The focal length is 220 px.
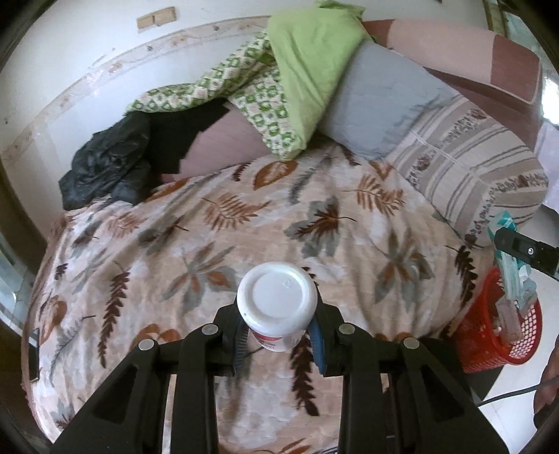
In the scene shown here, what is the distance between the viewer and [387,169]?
21.74 inches

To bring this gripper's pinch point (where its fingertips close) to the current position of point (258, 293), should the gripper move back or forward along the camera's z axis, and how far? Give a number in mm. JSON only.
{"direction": "back", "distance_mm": 51}

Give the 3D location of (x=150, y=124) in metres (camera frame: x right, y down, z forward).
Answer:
(-0.447, -0.379, 0.582)

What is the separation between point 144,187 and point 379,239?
656 millimetres

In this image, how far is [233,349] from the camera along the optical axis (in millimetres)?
70

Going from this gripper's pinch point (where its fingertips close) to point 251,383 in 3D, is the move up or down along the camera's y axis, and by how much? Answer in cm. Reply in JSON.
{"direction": "down", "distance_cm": 15.6}

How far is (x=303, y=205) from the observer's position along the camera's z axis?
46.9cm

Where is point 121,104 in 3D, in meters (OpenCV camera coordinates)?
(-0.676, -0.554, 0.612)

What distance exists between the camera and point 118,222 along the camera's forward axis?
0.52 meters

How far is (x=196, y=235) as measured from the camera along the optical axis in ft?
1.45

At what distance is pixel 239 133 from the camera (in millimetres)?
650

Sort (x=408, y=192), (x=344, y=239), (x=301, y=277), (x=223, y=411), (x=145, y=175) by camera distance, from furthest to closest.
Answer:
(x=145, y=175), (x=408, y=192), (x=344, y=239), (x=223, y=411), (x=301, y=277)

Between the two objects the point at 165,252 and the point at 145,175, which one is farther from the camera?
the point at 145,175

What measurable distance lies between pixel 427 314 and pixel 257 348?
261 millimetres

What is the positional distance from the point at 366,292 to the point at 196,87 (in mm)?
739

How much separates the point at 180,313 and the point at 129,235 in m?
0.32

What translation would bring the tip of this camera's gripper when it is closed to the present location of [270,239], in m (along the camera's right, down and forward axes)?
(-0.016, -0.022, 0.278)

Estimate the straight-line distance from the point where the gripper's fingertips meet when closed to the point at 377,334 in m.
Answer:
0.20

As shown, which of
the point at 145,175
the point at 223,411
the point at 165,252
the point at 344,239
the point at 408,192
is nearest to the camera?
the point at 223,411

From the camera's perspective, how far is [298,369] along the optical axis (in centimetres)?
23.2

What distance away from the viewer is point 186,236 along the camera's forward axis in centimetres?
44.3

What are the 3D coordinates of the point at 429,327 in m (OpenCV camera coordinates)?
(0.240, 0.150, 0.256)

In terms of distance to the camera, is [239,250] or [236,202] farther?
[236,202]

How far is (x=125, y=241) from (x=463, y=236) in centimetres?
79.2

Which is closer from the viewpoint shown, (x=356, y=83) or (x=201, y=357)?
(x=201, y=357)

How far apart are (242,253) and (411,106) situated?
579mm

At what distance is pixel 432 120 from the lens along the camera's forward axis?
1.425 feet
